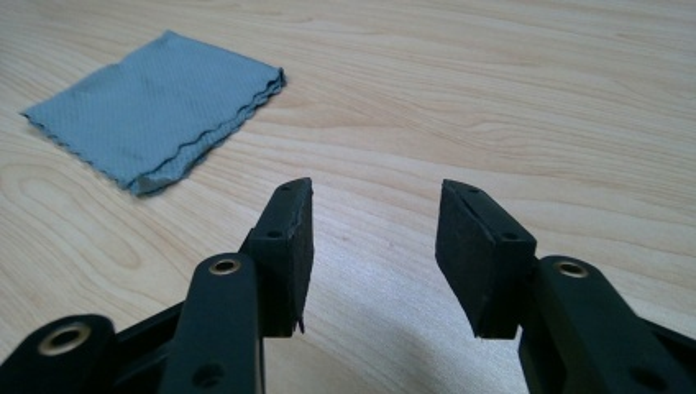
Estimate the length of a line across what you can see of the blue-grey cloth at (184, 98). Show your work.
Physical span ≈ 12.0 cm
Endpoints: (81, 156), (253, 60)
Span in the image = sqrt((253 - 81)^2 + (156 - 60)^2) = 197 px
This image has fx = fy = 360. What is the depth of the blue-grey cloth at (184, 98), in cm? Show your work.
Distance from the camera = focal length * physical span / span in the image = 360 * 12.0 / 197 = 21.9 cm
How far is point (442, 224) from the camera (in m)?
0.10
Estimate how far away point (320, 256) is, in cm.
15.0
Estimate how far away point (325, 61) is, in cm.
25.2
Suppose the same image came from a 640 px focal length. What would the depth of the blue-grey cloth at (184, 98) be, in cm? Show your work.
Distance from the camera = focal length * physical span / span in the image = 640 * 12.0 / 197 = 39.0 cm
